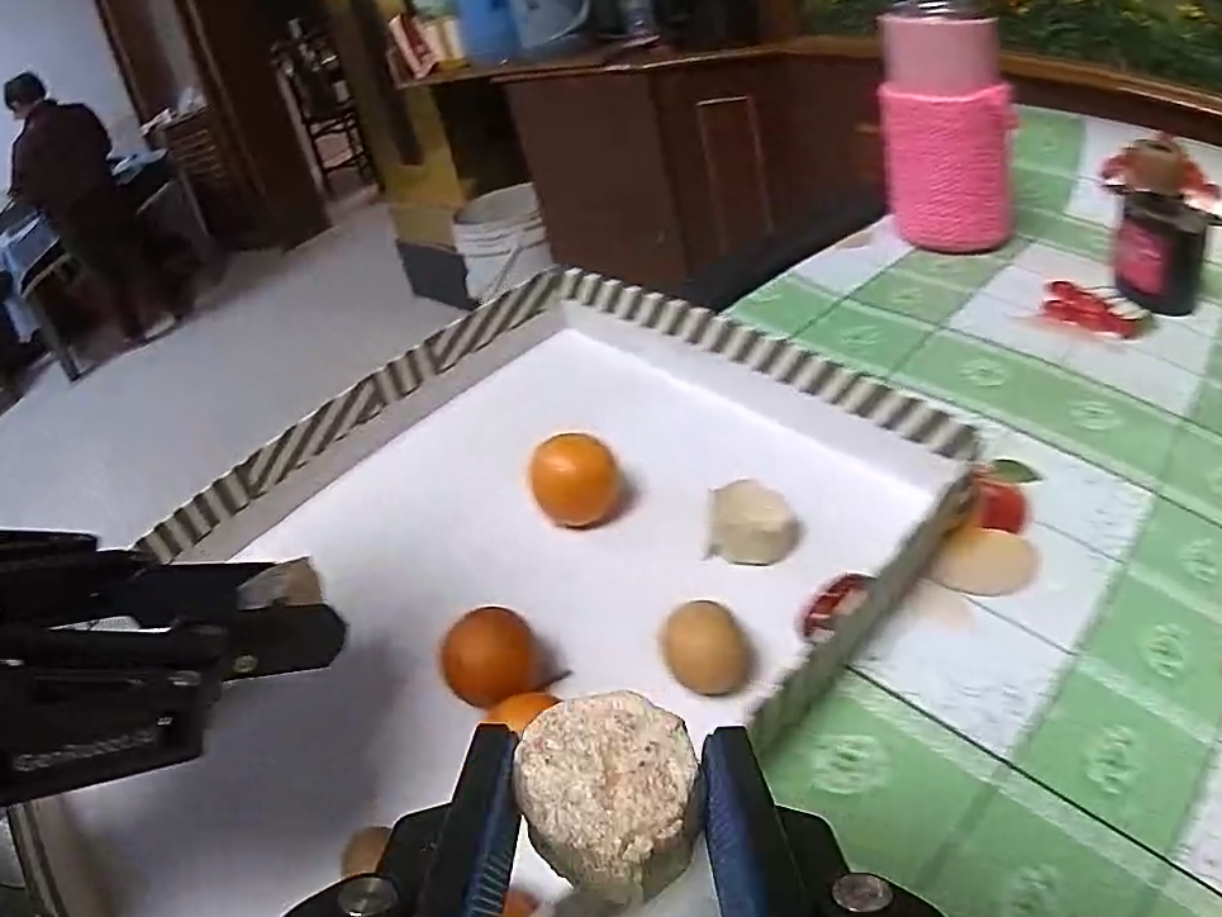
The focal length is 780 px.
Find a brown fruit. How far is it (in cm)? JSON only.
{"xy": [489, 656], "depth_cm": 22.3}
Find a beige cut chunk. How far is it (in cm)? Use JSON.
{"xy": [608, 793], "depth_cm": 10.8}
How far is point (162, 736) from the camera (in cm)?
14.1
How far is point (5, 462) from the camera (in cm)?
248.6
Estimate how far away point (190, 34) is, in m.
2.567
